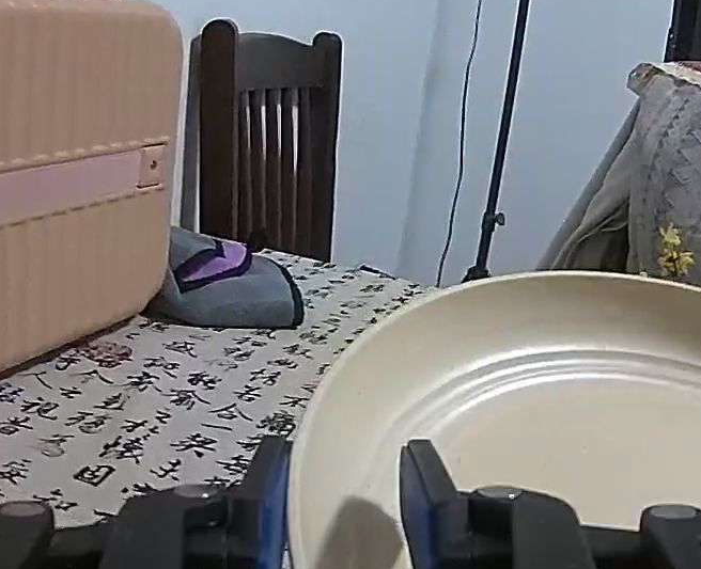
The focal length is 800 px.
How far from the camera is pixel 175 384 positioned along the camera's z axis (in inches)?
20.46

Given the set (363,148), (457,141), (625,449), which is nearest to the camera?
(625,449)

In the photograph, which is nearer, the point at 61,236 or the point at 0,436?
the point at 0,436

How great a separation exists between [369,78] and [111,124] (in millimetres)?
1148

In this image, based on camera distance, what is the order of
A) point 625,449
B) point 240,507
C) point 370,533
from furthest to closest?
1. point 625,449
2. point 370,533
3. point 240,507

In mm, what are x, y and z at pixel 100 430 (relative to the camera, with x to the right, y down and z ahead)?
(-145, 85, 444)

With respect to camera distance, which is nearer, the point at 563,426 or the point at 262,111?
the point at 563,426

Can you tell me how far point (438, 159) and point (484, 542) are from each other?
1.93m

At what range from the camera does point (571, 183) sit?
1.93 m

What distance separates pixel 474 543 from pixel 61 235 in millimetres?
434

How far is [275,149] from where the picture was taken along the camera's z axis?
1154 millimetres

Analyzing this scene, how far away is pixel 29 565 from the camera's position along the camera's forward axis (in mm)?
85

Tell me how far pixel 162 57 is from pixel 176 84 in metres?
0.03

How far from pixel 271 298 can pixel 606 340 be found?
452 mm

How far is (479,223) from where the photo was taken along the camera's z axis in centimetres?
194.5

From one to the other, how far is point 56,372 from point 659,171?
0.97 meters

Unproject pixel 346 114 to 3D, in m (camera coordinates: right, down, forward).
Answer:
(-0.007, -0.323, 1.501)

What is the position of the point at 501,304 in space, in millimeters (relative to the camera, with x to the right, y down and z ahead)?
(42, 6, 218)

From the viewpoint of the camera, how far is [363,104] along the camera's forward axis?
1.58 metres

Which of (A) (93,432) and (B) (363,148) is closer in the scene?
(A) (93,432)

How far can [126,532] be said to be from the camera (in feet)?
0.29

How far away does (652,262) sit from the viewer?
115.6 cm

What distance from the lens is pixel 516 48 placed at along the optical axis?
1769mm
